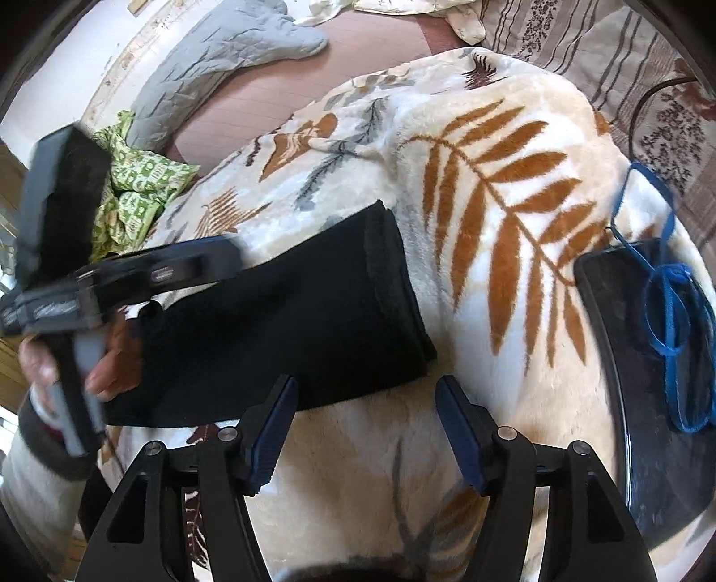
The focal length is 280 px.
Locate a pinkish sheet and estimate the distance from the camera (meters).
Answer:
(277, 103), 0.438 meters

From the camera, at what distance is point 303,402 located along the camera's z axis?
0.147 meters

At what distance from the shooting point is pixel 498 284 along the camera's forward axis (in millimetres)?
103

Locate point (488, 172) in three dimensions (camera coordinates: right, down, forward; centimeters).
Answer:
(6.0, -6.6, 11.1)

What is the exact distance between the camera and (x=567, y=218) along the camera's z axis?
0.106 metres

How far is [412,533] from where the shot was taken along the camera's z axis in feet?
0.321

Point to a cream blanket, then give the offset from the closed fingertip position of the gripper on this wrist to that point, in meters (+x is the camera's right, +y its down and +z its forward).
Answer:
(527, 340), offset (0.067, -0.024, -0.029)

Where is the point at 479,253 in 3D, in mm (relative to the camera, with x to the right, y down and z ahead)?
(48, -24, 107)

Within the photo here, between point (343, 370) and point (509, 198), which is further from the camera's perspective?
point (343, 370)

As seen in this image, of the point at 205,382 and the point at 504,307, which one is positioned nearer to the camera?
the point at 504,307

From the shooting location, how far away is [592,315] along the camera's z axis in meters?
0.099

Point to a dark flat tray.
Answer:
[626,357]

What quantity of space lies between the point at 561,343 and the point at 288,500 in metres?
0.166

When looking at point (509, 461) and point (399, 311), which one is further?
point (399, 311)

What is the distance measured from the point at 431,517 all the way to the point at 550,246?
13.7cm

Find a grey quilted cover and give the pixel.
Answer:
[201, 76]

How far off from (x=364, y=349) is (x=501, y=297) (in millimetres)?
71

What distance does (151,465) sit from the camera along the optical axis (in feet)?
0.173

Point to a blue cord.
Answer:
(671, 314)

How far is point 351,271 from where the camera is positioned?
154 millimetres

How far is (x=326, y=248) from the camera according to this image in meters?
0.170

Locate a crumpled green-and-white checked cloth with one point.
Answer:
(139, 187)
